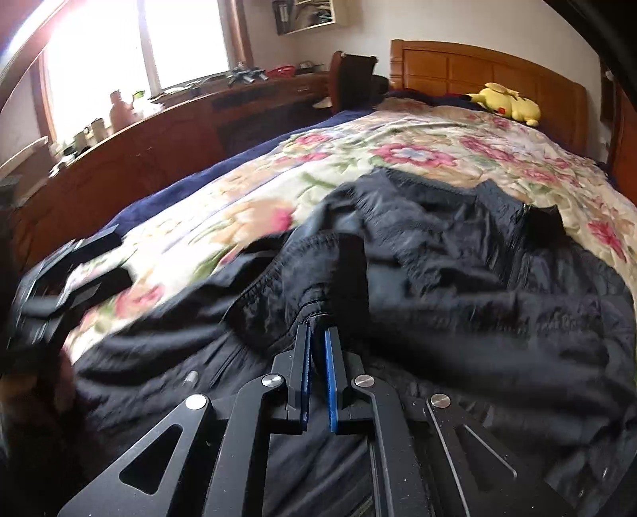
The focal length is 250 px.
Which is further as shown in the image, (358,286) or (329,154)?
(329,154)

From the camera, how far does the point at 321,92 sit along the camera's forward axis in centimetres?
148.8

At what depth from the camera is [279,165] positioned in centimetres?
56.4

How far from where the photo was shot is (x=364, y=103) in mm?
1212

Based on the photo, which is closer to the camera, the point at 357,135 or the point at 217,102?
the point at 357,135

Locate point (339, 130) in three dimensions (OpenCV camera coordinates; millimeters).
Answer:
(61, -517, 790)

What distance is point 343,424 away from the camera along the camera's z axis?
6.5 cm

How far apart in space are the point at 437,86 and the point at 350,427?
1919 millimetres

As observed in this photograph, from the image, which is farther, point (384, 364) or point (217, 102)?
point (217, 102)

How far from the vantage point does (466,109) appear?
101.1 centimetres

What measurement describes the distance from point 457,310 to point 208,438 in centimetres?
20.6

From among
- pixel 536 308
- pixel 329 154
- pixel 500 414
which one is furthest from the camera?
pixel 329 154

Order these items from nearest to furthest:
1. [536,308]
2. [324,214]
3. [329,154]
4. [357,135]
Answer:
[536,308] < [324,214] < [329,154] < [357,135]

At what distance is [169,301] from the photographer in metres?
0.233

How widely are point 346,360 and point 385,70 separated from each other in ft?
6.859

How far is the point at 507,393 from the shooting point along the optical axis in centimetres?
13.6

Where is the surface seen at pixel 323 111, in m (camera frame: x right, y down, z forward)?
(0.010, -1.128, 1.461)

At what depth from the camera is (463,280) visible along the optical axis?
8.36 inches

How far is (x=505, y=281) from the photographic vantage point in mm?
227

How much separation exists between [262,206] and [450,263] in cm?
30.9

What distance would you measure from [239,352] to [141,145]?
112.0 cm

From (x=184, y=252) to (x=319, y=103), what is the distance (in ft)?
5.166

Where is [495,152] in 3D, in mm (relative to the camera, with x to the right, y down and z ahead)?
(563, -403, 600)
